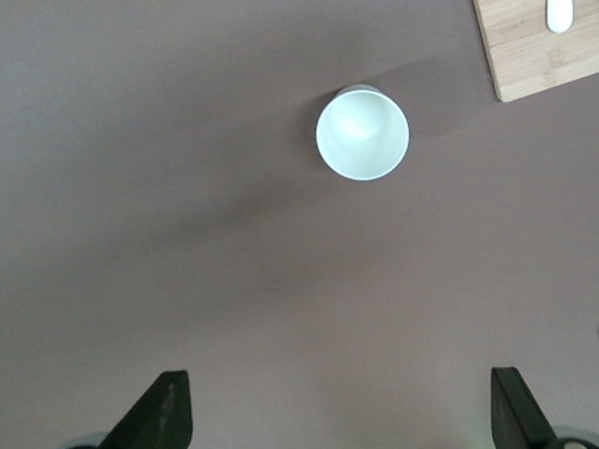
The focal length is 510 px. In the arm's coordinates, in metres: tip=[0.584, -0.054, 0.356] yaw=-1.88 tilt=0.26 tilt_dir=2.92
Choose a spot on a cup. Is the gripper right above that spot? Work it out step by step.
Cup: at (363, 128)
Where the gripper would land: (348, 124)
Gap right in the image ≈ 0.013 m
Gap up in the image ≈ -0.005 m
Image right, in the arm's axes = (cos(yaw), sin(yaw)) = (cos(-1.88), sin(-1.88)) = (-0.304, -0.953)
Image up, in the arm's axes = (-sin(yaw), cos(yaw)) = (0.953, -0.304)
Move = gap right * image right + gap up * image up = 0.013 * (-0.304, -0.953) + (-0.005) * (0.953, -0.304) = (-0.009, -0.011) m
Goal = tip + move = (0.584, -0.054) + (-0.009, -0.011) = (0.575, -0.065) m
Length of the move = sqrt((-0.009)^2 + (-0.011)^2) = 0.014 m
Lined up (within 0.02 m)? 0.014 < 0.02, so yes
